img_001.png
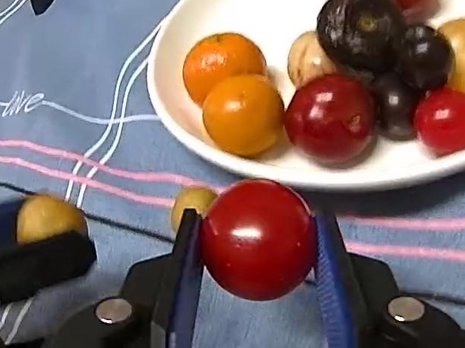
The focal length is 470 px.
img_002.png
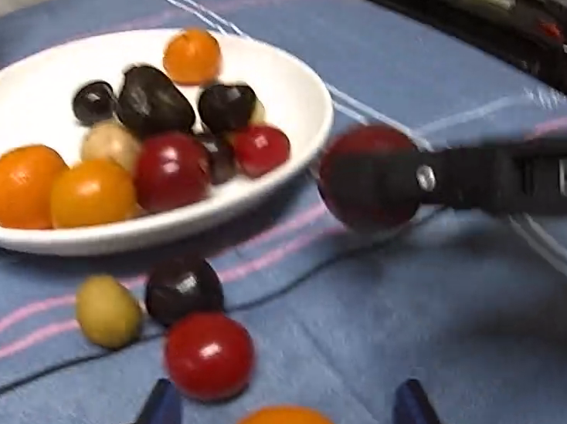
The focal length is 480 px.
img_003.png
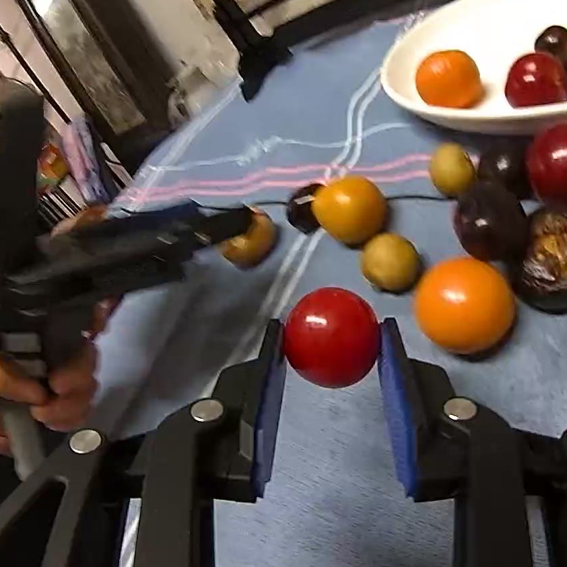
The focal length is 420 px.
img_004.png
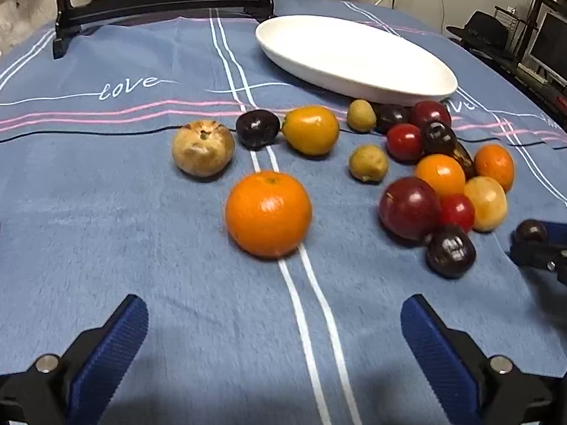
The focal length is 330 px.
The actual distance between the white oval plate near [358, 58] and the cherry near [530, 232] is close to 312 millimeters.
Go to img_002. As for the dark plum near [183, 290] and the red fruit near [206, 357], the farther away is the dark plum.
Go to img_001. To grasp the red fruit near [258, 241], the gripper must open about 28 millimeters.
